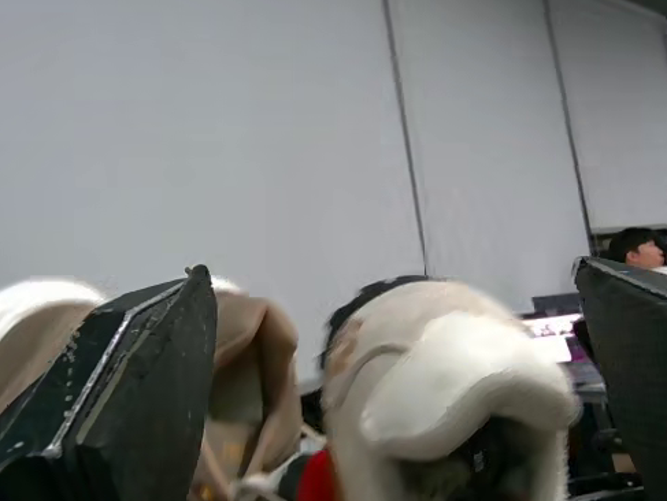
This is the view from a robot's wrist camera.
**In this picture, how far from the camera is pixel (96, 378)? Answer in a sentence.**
Pixel (96, 378) is at a depth of 0.064 m.

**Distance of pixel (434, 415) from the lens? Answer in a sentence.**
In this image, the depth of pixel (434, 415) is roughly 0.112 m.

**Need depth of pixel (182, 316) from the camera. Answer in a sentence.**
From the look of it, pixel (182, 316) is 0.082 m from the camera.

